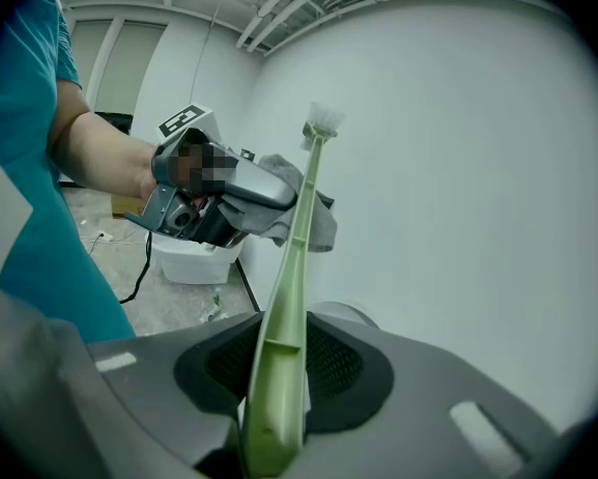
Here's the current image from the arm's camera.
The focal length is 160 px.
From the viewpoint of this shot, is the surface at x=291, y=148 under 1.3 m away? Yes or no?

yes

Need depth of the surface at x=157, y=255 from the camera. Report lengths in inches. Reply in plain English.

Looking through the camera, the surface at x=157, y=255 is about 33.0 in away.

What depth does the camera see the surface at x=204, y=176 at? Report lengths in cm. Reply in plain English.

Measured from the camera, the surface at x=204, y=176 is 12.1 cm away.

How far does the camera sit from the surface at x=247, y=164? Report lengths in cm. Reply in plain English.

Relative to the camera, the surface at x=247, y=164 sits at a depth of 12.3 cm.

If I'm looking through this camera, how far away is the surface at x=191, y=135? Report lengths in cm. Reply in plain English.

The estimated depth of the surface at x=191, y=135 from the camera is 10.9 cm.

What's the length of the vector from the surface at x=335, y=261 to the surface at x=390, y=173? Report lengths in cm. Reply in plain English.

The surface at x=390, y=173 lies at a distance from the surface at x=335, y=261 of about 43.5 cm.

